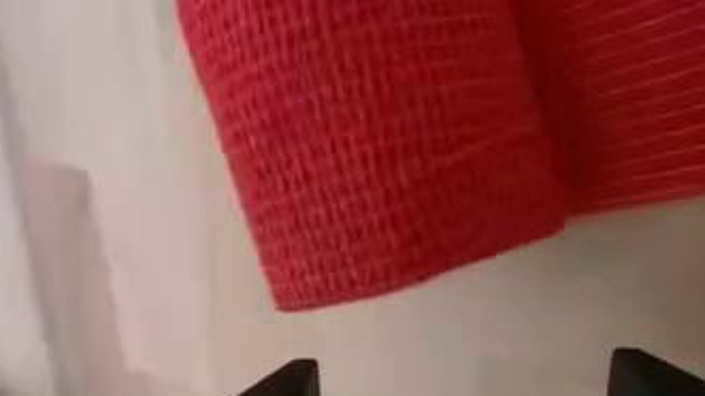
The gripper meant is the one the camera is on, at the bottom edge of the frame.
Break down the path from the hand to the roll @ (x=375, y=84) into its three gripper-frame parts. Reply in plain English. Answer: 1.3 cm left, 4.8 cm up and 0.8 cm back in the gripper frame.
